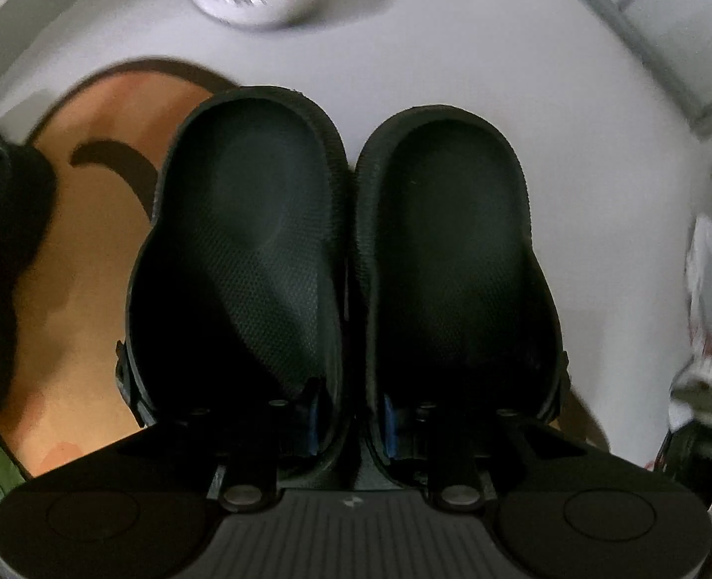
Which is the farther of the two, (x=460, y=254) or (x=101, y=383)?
(x=101, y=383)

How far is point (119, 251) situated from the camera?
223 millimetres

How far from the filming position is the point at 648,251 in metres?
0.30

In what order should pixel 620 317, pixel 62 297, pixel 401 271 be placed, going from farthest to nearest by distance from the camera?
1. pixel 620 317
2. pixel 62 297
3. pixel 401 271

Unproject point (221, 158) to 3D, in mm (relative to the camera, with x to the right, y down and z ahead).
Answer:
(-51, -50, 130)

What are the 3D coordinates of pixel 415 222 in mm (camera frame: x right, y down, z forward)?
(21, -24, 128)

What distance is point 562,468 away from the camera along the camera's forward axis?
5.9 cm

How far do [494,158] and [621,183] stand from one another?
28.2 centimetres

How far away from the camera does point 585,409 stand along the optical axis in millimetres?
278

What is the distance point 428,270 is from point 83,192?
0.26m

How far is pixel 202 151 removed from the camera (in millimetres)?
126

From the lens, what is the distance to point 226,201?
0.432 feet

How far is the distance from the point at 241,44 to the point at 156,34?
0.09m

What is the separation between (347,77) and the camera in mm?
257

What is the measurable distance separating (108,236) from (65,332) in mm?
80

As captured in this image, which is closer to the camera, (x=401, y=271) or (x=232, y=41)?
(x=401, y=271)

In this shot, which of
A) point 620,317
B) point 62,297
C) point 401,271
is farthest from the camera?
point 620,317

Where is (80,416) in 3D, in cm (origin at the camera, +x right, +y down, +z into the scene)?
(-20.9, 9.3, 21.2)

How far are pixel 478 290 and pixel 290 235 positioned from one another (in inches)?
2.74

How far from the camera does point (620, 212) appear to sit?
0.965 ft

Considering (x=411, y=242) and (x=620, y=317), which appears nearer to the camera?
(x=411, y=242)

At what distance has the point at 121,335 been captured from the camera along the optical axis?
222 millimetres

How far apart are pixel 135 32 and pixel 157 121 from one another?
0.389ft
